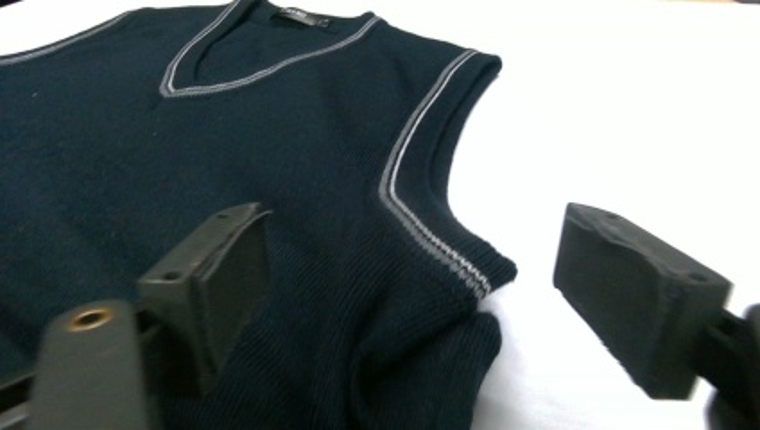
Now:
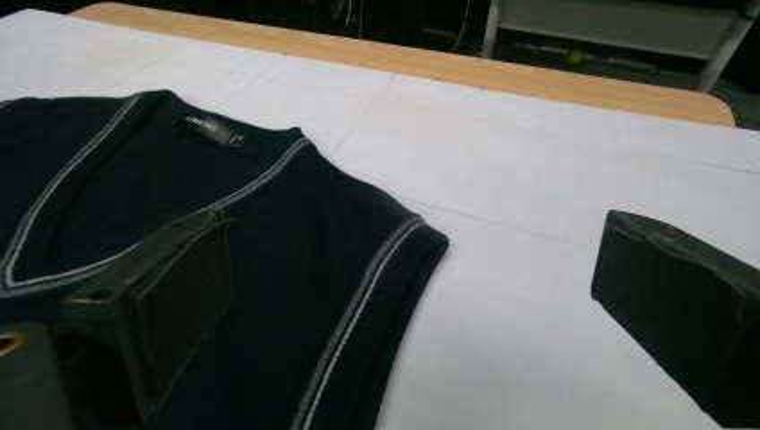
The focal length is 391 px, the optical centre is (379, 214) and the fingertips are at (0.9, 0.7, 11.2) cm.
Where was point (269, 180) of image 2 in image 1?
[354, 40]
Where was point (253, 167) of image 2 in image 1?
[338, 37]
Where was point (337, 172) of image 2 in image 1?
[407, 34]
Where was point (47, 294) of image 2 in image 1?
[201, 95]
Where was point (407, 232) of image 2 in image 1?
[465, 58]
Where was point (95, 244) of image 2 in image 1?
[228, 74]
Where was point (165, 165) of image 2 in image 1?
[269, 37]
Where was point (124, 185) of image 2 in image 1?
[239, 48]
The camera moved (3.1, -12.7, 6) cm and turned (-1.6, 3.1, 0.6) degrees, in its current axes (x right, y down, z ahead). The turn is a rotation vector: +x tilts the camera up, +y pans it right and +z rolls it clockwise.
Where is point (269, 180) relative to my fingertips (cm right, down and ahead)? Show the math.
In image 1: (354, 40)
Lens distortion: small
Without the rotation = (354, 40) rotated by (1.6, -3.1, -0.6) degrees = (330, 26)
Disparity in y = 26 - 180 = -154 px
Pixels from centre = 26 - 214 = -188 px
Depth = (focal length * move down - pixels from centre * move ahead) / disparity = (391 * (-12.7) - (-188) * 6) / (-154) = (-4965.7 - (-1128)) / (-154) = -3837.7 / (-154) = 24.9 cm
Right of the camera = (x - centre x) * depth / focal length = (269 - 379) * 24.9 / 391 = -7.0 cm
Down from the camera = (y - centre y) * depth / focal length = (180 - 214) * 24.9 / 391 = -2.2 cm
Offset = (right, down, depth) - fingertips = (-7.0, -2.2, 24.9) - (0.9, 0.7, 11.2) = (-7.9, -2.9, 13.7) cm
Would closing now pinch that exact spot? no
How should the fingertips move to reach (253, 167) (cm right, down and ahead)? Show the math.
In image 1: (338, 37)
Lens distortion: small
Without the rotation = (338, 37) rotated by (1.6, -3.1, -0.6) degrees = (314, 23)
Disparity in y = 23 - 167 = -144 px
Pixels from centre = 23 - 214 = -191 px
Depth = (focal length * move down - pixels from centre * move ahead) / disparity = (391 * (-12.7) - (-191) * 6) / (-144) = (-4965.7 - (-1146)) / (-144) = -3819.7 / (-144) = 26.5 cm
Right of the camera = (x - centre x) * depth / focal length = (253 - 379) * 26.5 / 391 = -8.5 cm
Down from the camera = (y - centre y) * depth / focal length = (167 - 214) * 26.5 / 391 = -3.2 cm
Offset = (right, down, depth) - fingertips = (-8.5, -3.2, 26.5) - (0.9, 0.7, 11.2) = (-9.4, -3.9, 15.3) cm
Would closing now pinch that exact spot? no
